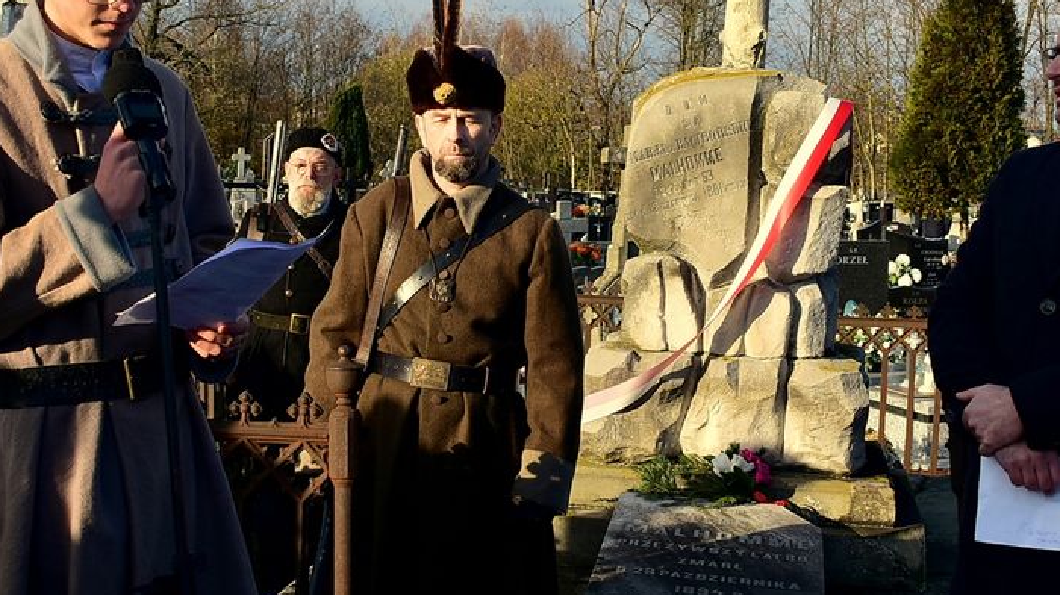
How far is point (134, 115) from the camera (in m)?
2.105
